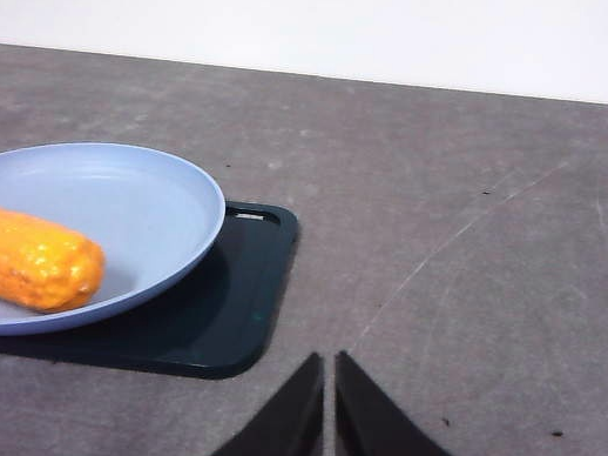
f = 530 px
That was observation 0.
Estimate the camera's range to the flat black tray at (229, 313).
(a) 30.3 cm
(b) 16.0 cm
a
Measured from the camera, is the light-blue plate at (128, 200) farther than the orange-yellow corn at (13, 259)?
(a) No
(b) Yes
b
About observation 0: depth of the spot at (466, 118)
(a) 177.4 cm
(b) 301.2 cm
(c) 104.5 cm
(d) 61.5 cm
d
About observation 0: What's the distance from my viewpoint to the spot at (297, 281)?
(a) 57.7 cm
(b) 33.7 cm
b
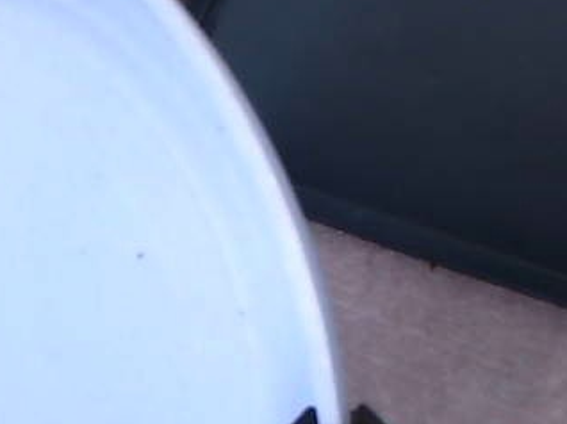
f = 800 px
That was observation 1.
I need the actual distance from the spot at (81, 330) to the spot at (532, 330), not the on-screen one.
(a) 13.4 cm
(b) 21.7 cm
b
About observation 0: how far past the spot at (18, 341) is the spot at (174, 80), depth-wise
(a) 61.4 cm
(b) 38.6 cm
b
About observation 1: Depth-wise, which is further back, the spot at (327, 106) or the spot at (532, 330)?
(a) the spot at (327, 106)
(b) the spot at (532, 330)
a
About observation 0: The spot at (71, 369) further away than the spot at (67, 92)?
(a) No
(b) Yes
a
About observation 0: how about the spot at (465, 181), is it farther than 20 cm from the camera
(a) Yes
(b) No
a
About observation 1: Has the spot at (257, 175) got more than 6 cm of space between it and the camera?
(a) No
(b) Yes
b
